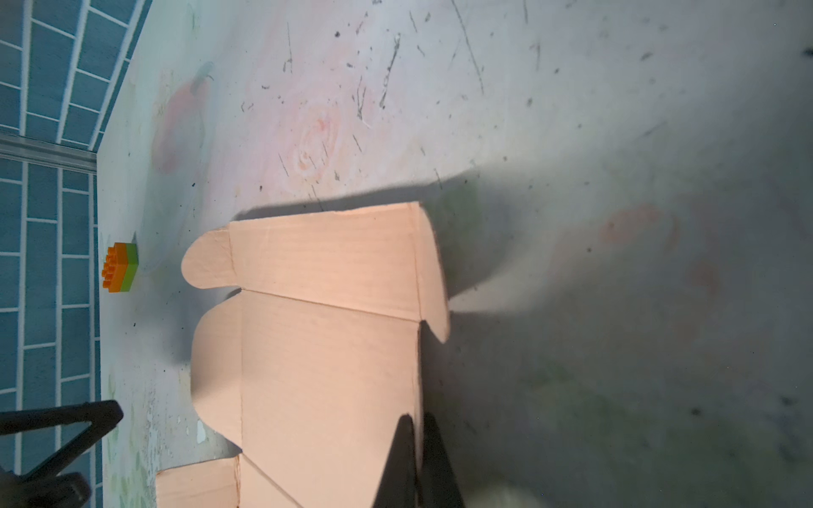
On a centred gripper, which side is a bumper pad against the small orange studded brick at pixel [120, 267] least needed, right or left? Right.
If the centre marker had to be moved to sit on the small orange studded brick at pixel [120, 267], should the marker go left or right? Left.
